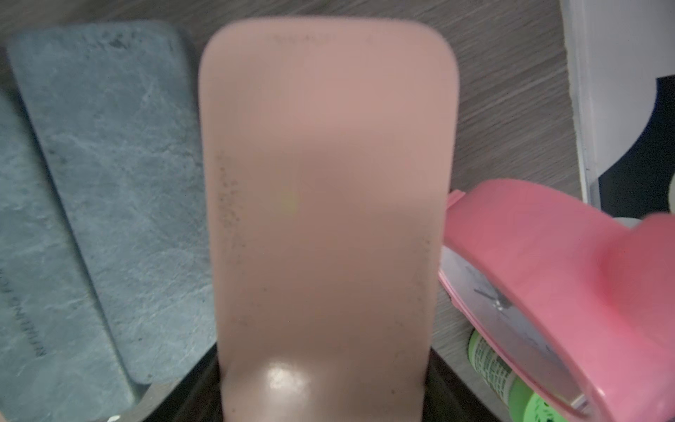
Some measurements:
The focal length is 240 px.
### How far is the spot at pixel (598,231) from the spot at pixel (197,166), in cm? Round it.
approx 16 centimetres

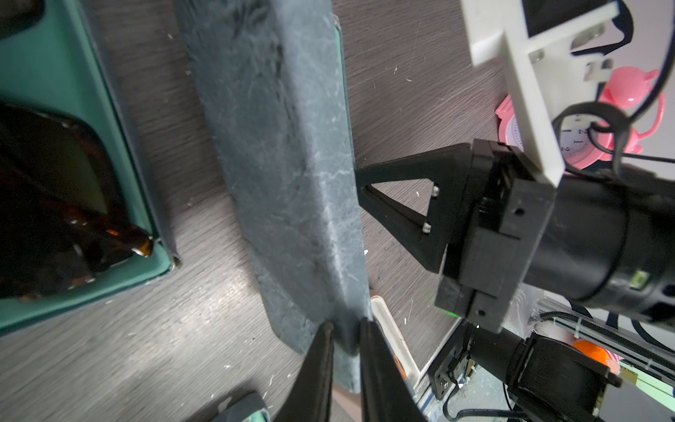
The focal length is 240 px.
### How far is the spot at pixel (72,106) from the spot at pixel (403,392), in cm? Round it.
approx 15 centimetres

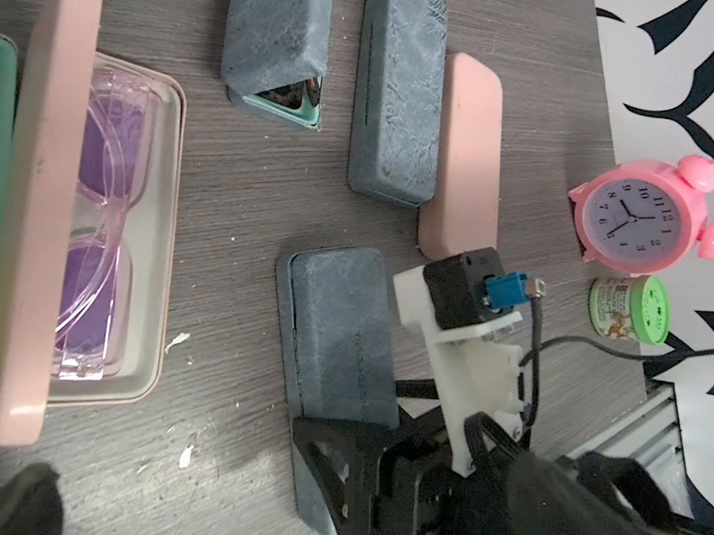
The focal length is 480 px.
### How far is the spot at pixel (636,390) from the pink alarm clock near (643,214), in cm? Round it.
approx 22 centimetres

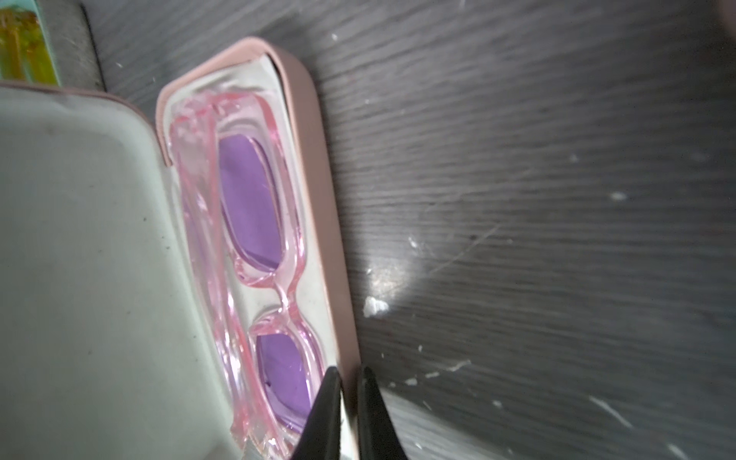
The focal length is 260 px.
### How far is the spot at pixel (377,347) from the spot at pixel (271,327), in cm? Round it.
approx 4 centimetres

